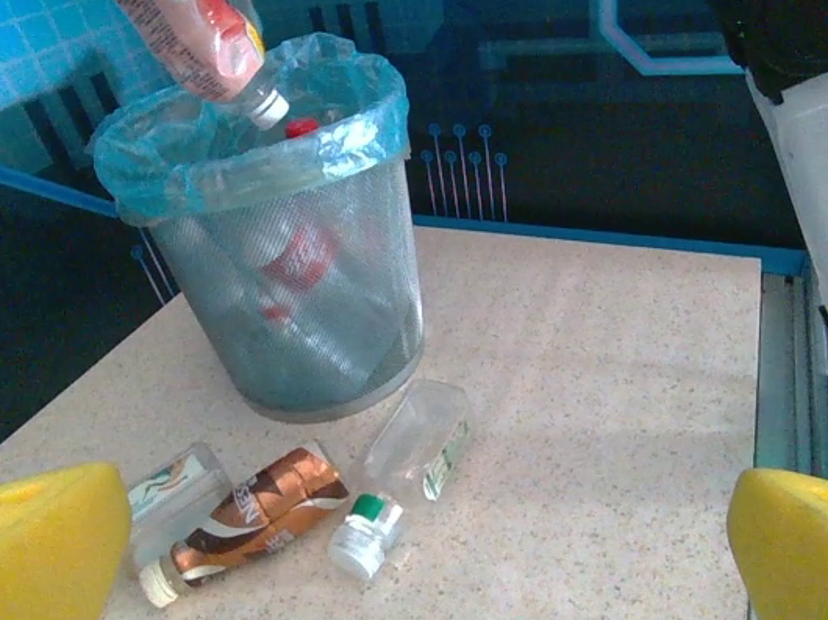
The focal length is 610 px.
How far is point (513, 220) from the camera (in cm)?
86.1
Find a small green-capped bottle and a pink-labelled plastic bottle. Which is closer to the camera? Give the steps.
Small green-capped bottle: pixel (361, 531), depth ≈ 44.1 cm
Pink-labelled plastic bottle: pixel (191, 25), depth ≈ 38.3 cm
Comparison: 38.3 < 44.1
Answer: pink-labelled plastic bottle
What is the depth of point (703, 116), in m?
0.67
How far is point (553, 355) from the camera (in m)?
0.62
